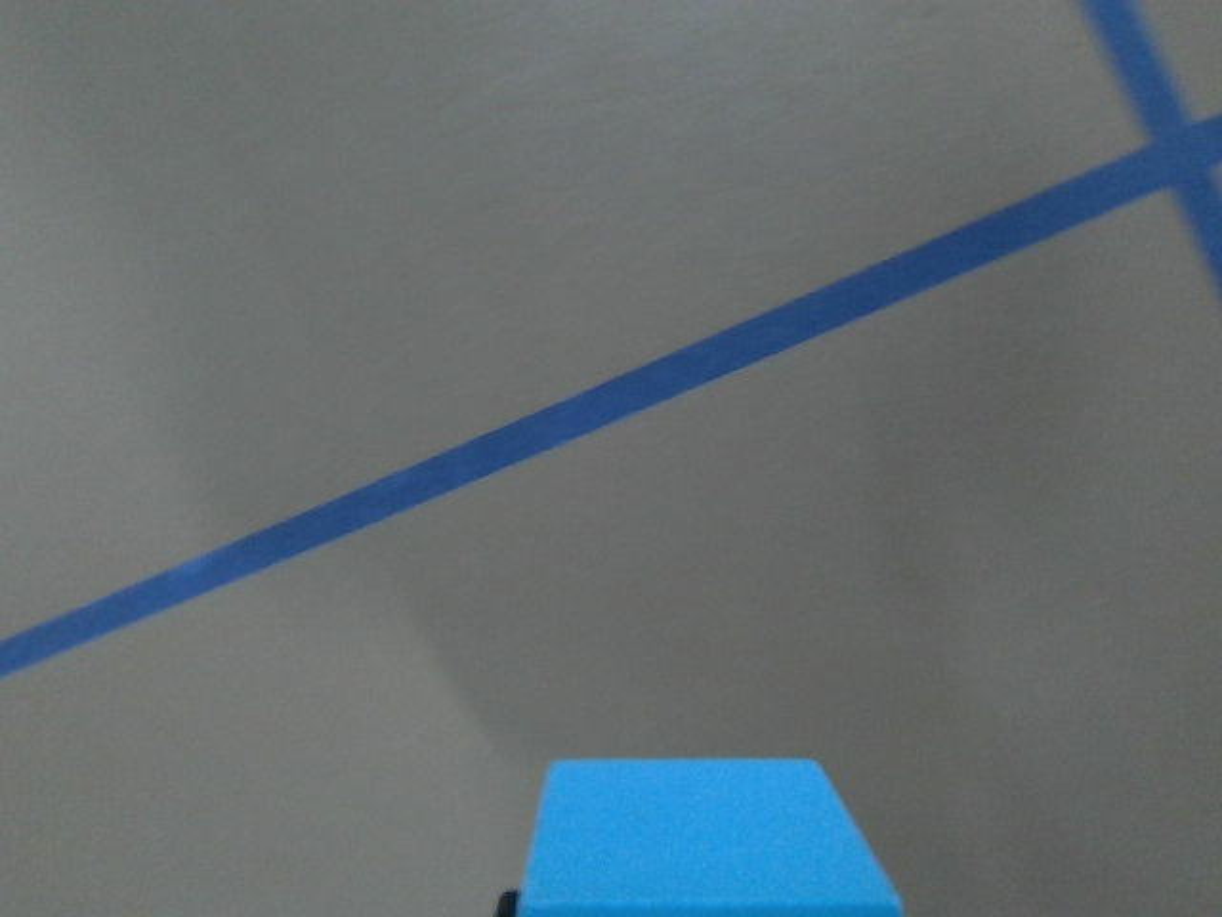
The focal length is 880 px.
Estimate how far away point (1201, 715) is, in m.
0.204
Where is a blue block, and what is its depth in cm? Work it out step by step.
Pixel: (638, 839)
Opposite edges: (535, 838), (862, 838)
Apparent size = 862 - 535 = 327 px
Actual size ≈ 4.5 cm
Depth = focal length × actual size / apparent size = 880 × 4.5 / 327 = 12.1 cm
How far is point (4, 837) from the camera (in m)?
0.265
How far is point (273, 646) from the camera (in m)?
0.244
